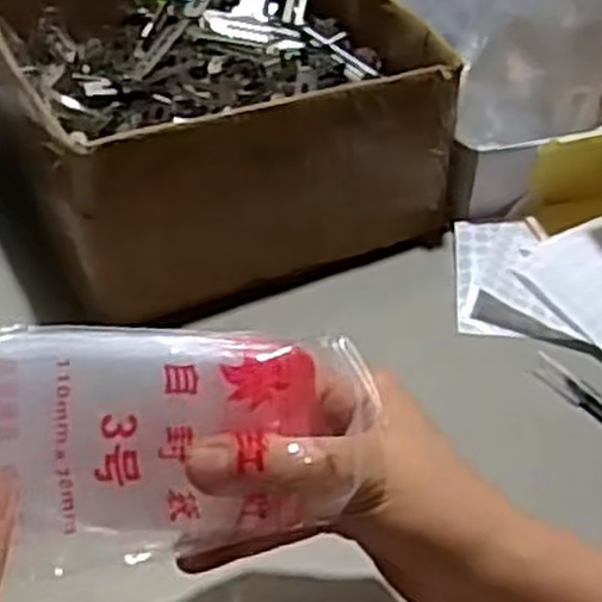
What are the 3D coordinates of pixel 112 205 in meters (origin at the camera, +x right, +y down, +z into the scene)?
(-0.100, -0.052, 0.511)

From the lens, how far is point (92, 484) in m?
0.36

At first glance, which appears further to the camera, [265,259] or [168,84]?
[168,84]

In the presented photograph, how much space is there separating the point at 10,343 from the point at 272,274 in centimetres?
24.3

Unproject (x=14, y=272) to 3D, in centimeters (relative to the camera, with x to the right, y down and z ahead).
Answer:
(-17.6, -1.9, 60.0)

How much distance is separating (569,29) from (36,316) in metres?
0.37

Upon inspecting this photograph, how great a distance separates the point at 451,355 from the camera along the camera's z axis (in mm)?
566

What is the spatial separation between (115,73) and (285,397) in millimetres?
430

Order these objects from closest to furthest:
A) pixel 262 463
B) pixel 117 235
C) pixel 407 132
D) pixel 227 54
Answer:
pixel 262 463
pixel 117 235
pixel 407 132
pixel 227 54

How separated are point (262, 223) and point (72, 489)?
241 millimetres

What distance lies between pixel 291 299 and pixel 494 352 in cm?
13.2

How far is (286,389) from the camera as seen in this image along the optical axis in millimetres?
354

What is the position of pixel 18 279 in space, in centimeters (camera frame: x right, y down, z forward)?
(-17.2, -1.4, 59.4)

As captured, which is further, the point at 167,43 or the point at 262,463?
the point at 167,43

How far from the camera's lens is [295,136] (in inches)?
21.18

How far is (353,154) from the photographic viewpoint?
1.863ft

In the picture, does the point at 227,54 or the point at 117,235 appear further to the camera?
the point at 227,54

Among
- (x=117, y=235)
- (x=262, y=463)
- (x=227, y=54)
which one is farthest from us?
(x=227, y=54)

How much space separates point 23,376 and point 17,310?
22.6cm

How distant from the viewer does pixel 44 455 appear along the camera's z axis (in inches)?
14.24

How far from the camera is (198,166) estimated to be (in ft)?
1.70

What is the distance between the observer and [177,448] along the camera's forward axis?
1.143 ft

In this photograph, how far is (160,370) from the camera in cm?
35.8
